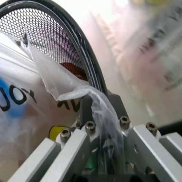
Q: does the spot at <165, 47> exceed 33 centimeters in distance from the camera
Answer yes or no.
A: No.
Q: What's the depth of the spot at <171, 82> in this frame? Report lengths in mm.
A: 254 millimeters.
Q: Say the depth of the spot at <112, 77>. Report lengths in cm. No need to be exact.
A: 42 centimeters.
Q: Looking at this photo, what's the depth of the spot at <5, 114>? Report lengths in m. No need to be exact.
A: 0.18 meters.
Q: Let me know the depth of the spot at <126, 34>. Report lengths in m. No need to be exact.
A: 0.29 meters.
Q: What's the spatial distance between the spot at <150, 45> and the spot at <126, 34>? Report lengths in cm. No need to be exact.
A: 6 centimeters.
